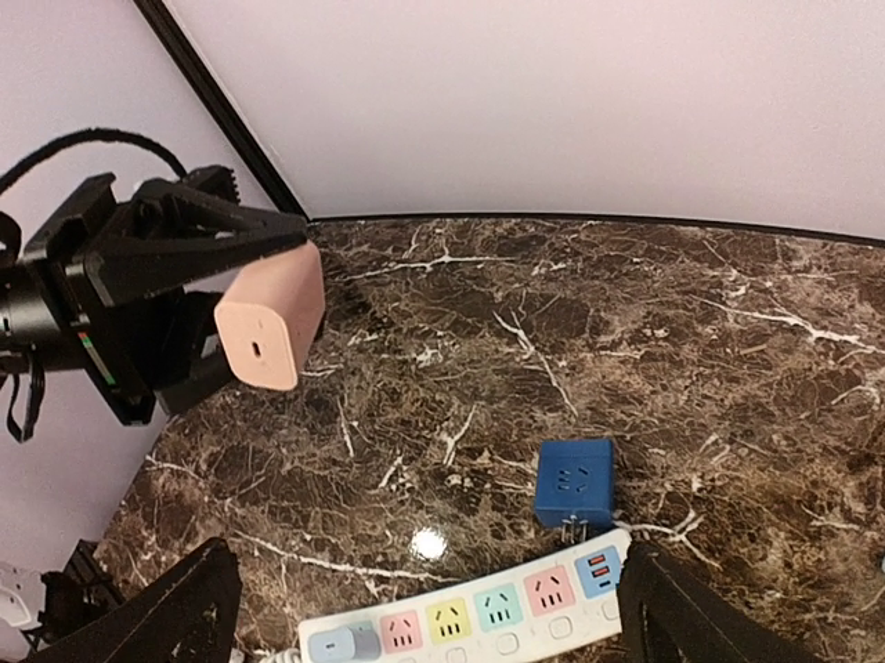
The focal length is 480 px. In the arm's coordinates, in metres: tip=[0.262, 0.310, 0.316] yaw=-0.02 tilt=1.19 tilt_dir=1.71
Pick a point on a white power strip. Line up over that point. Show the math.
White power strip: at (548, 607)
Going straight down, the gripper lands at: (567, 636)
Gap right in the picture ≈ -0.012 m
Gap up in the picture ≈ 0.025 m
Picture right, in the arm's axes = (cos(yaw), sin(yaw)) = (cos(-0.02), sin(-0.02)) = (1.000, -0.020)
Picture up, in the arm's axes = (-sin(yaw), cos(yaw)) = (0.020, 1.000)
Move = gap right × picture right + gap up × picture up = -0.012 × (1.000, -0.020) + 0.025 × (0.020, 1.000) = (-0.011, 0.025) m
Target = tip + move = (0.262, 0.310) + (-0.011, 0.025) = (0.251, 0.335) m
Distance to move = √((-0.011)² + 0.025²) = 0.027 m
Lined up before the move (within 0.02 m)? 0.027 ≥ 0.02, so no
